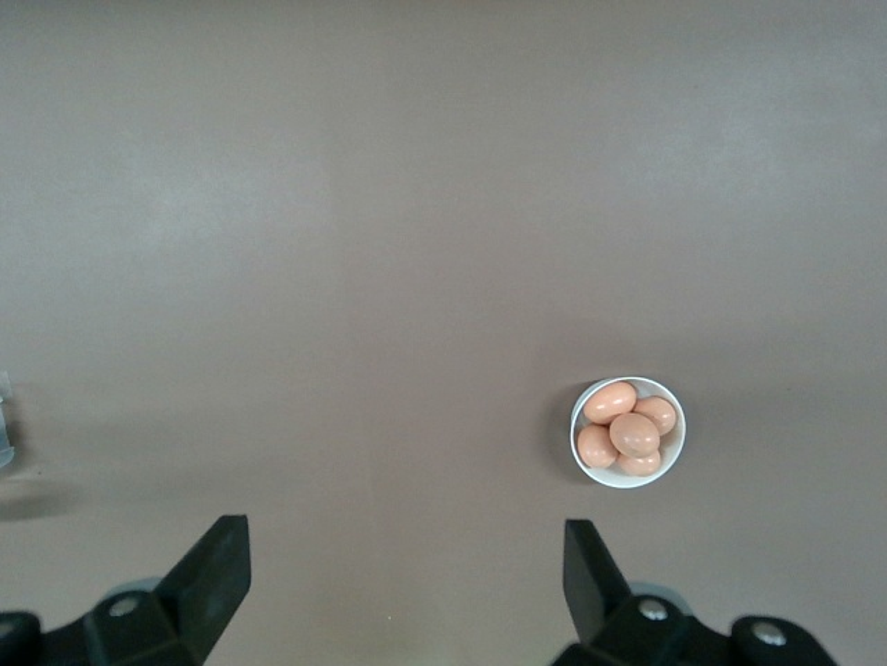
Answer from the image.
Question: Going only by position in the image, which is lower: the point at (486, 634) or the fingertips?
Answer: the point at (486, 634)

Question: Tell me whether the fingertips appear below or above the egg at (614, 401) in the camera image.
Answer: below

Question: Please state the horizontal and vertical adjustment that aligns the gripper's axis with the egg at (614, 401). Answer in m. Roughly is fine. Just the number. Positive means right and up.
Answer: [0.19, -0.05]

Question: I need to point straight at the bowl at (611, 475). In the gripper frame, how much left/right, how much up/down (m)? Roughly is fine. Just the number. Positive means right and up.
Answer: [0.19, -0.13]

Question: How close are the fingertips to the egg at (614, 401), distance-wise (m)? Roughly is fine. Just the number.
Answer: 0.42

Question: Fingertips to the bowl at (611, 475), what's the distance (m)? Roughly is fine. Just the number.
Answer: 0.44

